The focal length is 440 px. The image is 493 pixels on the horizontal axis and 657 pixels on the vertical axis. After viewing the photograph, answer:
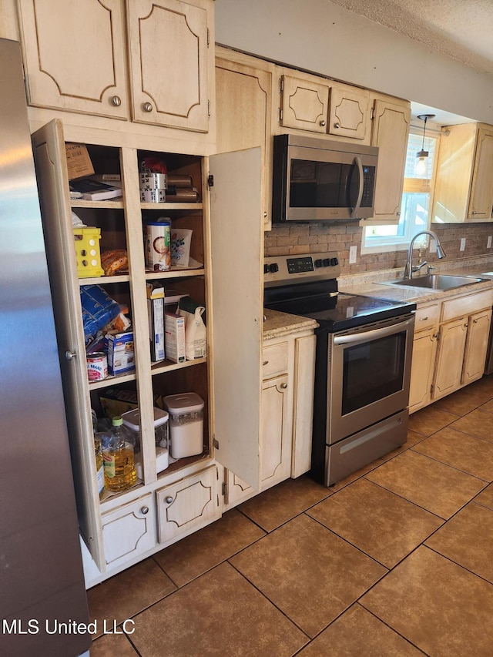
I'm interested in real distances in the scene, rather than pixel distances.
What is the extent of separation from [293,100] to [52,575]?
2.26 m

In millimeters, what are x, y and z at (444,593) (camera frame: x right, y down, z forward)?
(777, 1043, 1721)

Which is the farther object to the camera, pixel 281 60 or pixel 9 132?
pixel 281 60

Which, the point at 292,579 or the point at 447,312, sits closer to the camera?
the point at 292,579

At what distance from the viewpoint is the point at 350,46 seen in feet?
8.10

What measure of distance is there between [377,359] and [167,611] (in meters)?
1.58

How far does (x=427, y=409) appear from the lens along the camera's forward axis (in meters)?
3.38

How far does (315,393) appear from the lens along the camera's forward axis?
228 centimetres

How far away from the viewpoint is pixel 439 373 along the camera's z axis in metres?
3.21

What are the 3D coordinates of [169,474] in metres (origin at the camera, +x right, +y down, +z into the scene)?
(-0.32, 0.60, 1.80)

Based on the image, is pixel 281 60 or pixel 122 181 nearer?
pixel 122 181

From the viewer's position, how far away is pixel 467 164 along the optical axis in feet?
11.9

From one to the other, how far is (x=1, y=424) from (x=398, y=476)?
2.10 m

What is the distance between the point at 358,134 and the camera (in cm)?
254

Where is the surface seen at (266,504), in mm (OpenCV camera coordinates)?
(102, 909, 2264)

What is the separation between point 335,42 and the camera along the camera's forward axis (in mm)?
2387

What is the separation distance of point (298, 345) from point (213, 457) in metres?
0.66

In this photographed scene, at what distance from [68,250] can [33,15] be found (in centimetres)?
64

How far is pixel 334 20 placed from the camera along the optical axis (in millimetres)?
2385

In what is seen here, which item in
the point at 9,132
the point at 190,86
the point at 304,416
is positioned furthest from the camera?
the point at 304,416

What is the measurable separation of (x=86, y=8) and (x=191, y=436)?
155 cm

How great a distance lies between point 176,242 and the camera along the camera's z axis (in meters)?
1.82

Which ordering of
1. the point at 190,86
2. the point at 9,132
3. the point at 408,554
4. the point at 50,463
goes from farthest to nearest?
the point at 408,554 > the point at 190,86 > the point at 50,463 > the point at 9,132
